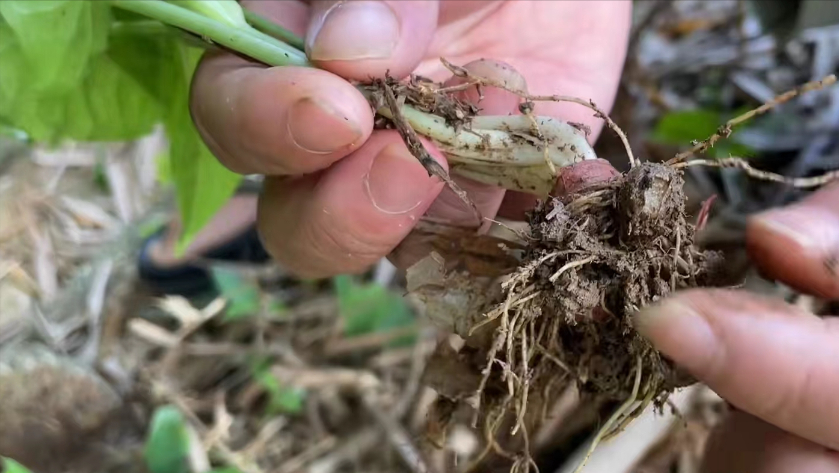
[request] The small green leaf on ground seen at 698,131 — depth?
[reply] 69.6 centimetres
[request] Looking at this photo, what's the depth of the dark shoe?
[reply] 79.5 centimetres
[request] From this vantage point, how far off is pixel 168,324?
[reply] 75.5 centimetres
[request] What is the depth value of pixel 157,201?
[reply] 85.1 centimetres
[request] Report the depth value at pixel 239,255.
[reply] 80.5 centimetres
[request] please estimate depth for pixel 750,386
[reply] 39.0 centimetres
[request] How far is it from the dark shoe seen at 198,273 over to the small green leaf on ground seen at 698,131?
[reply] 34.2 centimetres
